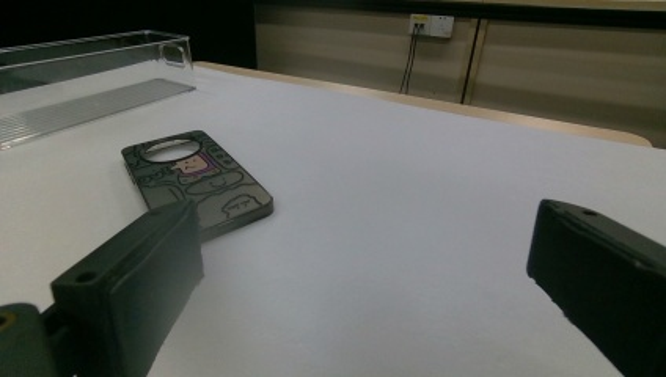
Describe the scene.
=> A dark phone case with cartoon drawings and a large round opening lies near a clear plastic container. Black gripper fingers reach in from the lower corners. A socket with cables hanging from it is in the background.
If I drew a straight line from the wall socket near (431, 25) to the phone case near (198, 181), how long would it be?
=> That's roughly 1382 mm.
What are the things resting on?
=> They are resting on a plain white tabletop.
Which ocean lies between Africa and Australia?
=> The Indian Ocean lies between Africa and Australia.
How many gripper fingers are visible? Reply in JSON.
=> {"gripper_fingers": 2}
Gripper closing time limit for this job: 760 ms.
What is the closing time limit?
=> 760 ms
